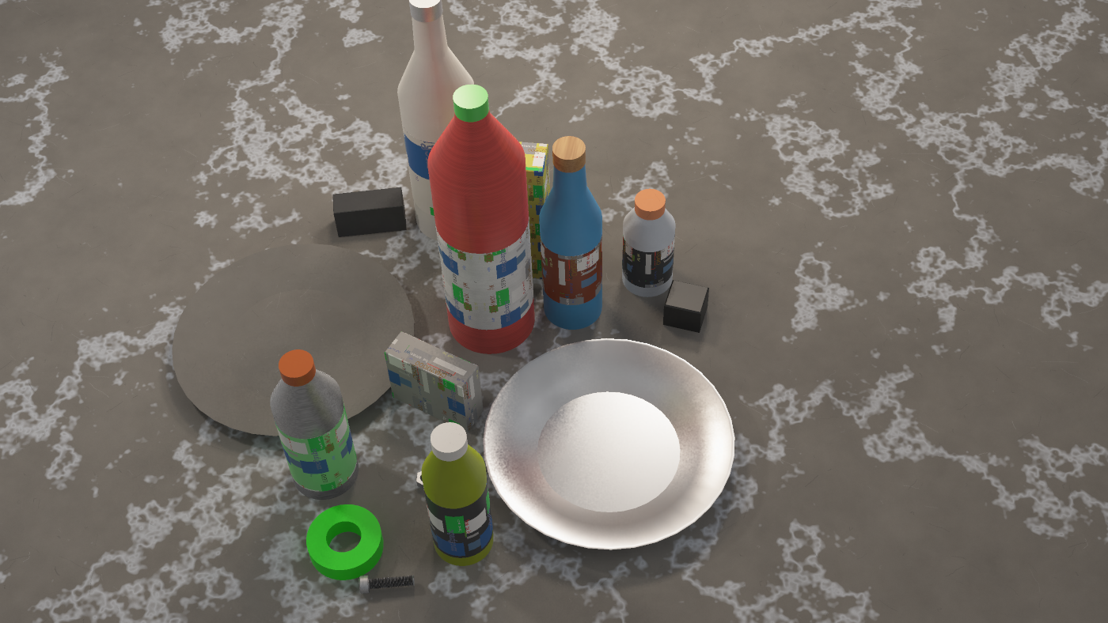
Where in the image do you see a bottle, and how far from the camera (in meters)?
[457, 497], 1.245 meters

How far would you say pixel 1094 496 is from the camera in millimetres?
1366

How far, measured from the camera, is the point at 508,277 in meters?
1.40

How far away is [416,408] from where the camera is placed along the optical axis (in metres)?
1.45

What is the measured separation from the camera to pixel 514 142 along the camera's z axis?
1318mm

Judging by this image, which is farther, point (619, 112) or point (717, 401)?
point (619, 112)

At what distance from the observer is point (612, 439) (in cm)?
141.3

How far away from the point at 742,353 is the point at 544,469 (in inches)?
9.41

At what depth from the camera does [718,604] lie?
1.31 metres

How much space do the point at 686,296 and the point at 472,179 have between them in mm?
293

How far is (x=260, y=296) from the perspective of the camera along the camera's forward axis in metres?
1.53

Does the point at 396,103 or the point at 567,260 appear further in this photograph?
the point at 396,103

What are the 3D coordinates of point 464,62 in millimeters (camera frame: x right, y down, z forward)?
(-106, -296, 1753)

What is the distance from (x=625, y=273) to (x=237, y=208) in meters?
0.44

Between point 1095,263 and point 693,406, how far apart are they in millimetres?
465

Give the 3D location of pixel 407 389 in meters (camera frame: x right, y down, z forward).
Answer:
(-0.141, 0.075, 1.425)

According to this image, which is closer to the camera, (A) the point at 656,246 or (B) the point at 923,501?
(B) the point at 923,501

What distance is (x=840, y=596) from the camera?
4.295ft
